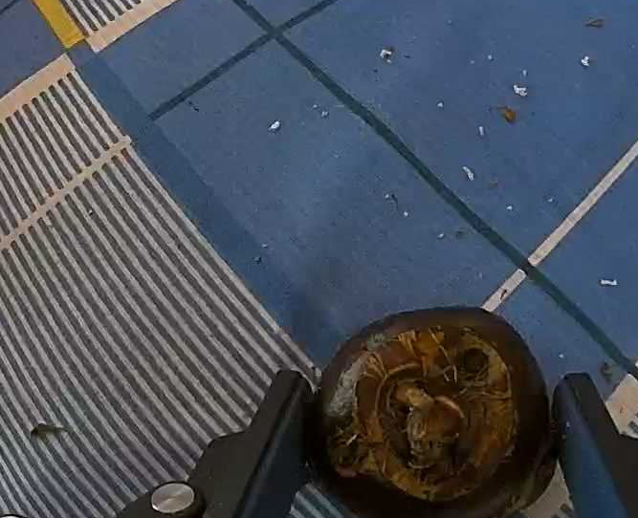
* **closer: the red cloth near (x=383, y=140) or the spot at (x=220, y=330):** no red cloth in this image
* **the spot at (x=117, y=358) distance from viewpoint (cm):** 13.0
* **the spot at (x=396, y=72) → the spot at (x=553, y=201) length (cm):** 5.5
